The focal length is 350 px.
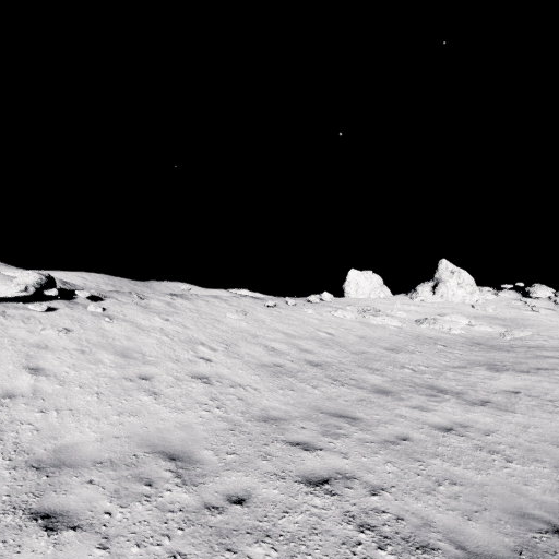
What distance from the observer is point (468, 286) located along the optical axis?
2226cm

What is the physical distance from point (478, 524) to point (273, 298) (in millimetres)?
15509

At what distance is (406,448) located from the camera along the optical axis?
23.3 feet

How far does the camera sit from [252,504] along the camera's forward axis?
4.79 meters

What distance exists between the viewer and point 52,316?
33.2 feet

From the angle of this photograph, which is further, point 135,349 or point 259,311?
point 259,311

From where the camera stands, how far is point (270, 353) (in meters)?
11.6

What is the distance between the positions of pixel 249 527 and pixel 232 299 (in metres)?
13.8

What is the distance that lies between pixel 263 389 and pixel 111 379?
12.1 ft

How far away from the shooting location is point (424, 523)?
4973 mm

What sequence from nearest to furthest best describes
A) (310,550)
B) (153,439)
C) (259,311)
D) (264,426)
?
(310,550) < (153,439) < (264,426) < (259,311)

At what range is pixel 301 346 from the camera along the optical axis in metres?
12.8

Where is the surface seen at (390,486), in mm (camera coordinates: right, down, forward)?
(1750, 3343, 5720)

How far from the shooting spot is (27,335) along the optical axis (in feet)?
28.0

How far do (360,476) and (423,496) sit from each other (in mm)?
937

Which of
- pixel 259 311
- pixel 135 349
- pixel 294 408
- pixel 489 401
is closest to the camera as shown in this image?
pixel 294 408

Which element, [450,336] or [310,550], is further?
[450,336]

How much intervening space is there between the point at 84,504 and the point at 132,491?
24.2 inches

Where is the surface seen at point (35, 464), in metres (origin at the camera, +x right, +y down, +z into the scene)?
(-3.60, 2.74, 4.81)

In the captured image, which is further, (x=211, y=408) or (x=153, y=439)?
(x=211, y=408)

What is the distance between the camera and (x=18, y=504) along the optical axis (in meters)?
4.03

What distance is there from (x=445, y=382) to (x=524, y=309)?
490 inches

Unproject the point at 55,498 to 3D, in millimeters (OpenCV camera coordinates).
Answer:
(-2918, 2854, 4260)
